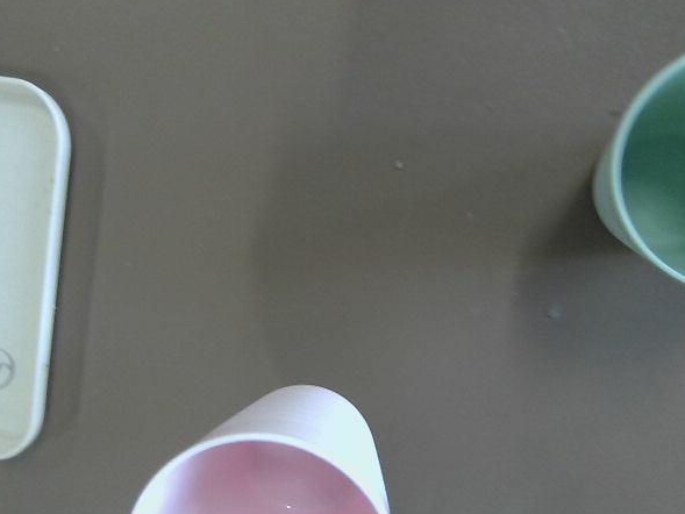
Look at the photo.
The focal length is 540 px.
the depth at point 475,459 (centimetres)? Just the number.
26.0
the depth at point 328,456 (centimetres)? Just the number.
16.5
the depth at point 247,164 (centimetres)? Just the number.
27.9
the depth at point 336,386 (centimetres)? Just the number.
27.4
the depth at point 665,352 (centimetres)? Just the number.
23.7
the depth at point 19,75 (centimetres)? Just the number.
30.8
